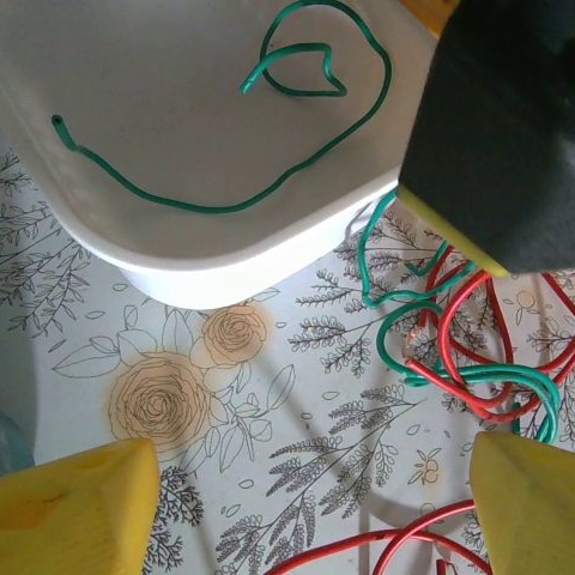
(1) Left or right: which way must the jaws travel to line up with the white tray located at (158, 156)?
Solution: left
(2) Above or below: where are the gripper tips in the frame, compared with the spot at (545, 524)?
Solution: above
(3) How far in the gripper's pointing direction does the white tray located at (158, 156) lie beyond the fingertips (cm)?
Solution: 16.5 cm
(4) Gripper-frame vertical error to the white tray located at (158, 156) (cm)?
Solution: up by 3.0 cm
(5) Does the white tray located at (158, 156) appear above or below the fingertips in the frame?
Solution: above
